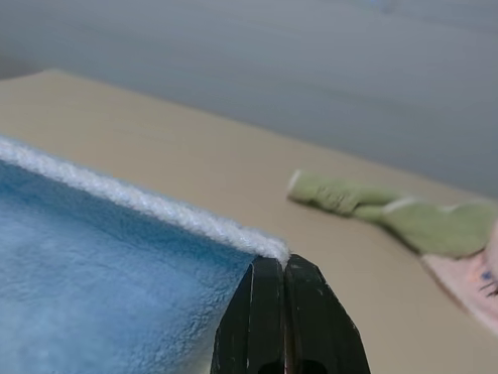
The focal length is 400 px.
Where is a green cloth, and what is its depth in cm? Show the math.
Location: (456, 231)
Edges: (304, 203), (490, 234)
Size in pixels = √((490 − 304)² + (234 − 203)²) = 189 px
True size ≈ 26.6 cm
Distance from the camera = focal length × true size / size in pixels = 400 × 26.6 / 189 = 56.3 cm
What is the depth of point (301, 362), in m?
0.08
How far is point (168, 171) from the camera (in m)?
0.65
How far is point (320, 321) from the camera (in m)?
0.09
